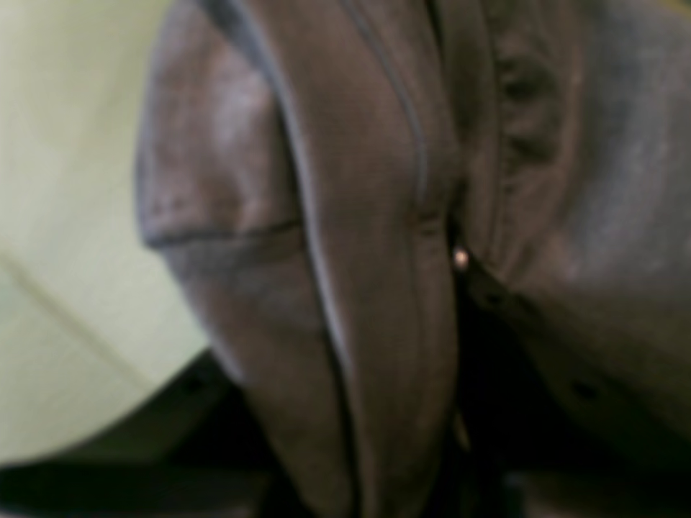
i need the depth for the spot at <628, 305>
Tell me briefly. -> Depth: 10.4 centimetres.
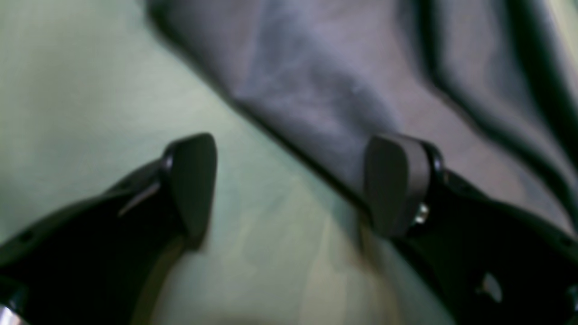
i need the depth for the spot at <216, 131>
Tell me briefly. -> Depth: 11.3 centimetres.
